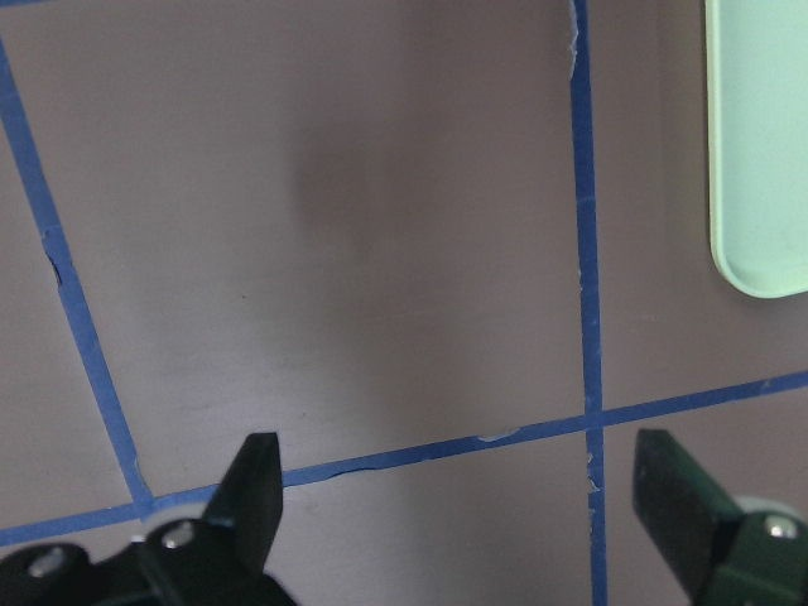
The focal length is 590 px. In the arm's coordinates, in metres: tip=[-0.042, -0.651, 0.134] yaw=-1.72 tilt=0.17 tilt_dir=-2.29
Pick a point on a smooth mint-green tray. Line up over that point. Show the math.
Smooth mint-green tray: pixel (755, 37)
Spot straight below the gripper: (404, 301)
Offset right in the picture ≈ 0.163 m
Offset up in the picture ≈ 0.117 m
Picture right, in the arm's axes = (cos(yaw), sin(yaw)) = (cos(-1.72), sin(-1.72)) = (-0.149, -0.989)
Picture up, in the arm's axes = (-sin(yaw), cos(yaw)) = (0.989, -0.149)
Move = offset right × picture right + offset up × picture up = 0.163 × (-0.149, -0.989) + 0.117 × (0.989, -0.149) = (0.091, -0.179) m
Goal = tip + move = (-0.042, -0.651) + (0.091, -0.179) = (0.049, -0.830) m
Distance to move = √(0.091² + (-0.179)²) = 0.201 m
Lined up already (within 0.02 m)? 0.201 ≥ 0.02, so no
